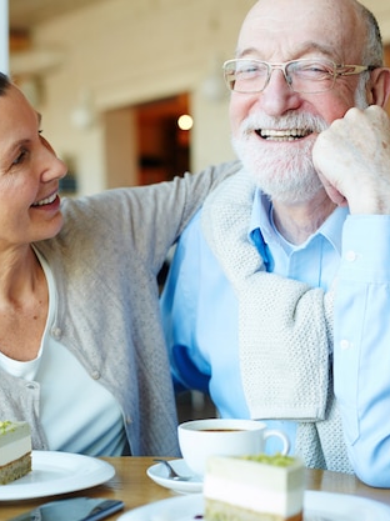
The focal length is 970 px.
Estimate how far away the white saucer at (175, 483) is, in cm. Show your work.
Edges: (148, 477), (201, 477)
Real size across the line of sight ≈ 6.5 cm
Size in the image = 201 − 148 = 53 px
Distance = focal length × real size ÷ size in the image = 970 × 6.5 ÷ 53 = 119.0 cm
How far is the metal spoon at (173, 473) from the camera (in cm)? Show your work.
Edges: (156, 460), (185, 481)
Real size across the line of sight ≈ 4.5 cm
Size in the image = √((185 − 156)² + (481 − 460)²) = 36 px
Distance = focal length × real size ÷ size in the image = 970 × 4.5 ÷ 36 = 121.2 cm
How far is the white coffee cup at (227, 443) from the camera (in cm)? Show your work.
Edges: (182, 458), (283, 433)
Real size across the line of sight ≈ 12.2 cm
Size in the image = √((283 − 182)² + (458 − 433)²) = 104 px
Distance = focal length × real size ÷ size in the image = 970 × 12.2 ÷ 104 = 113.8 cm
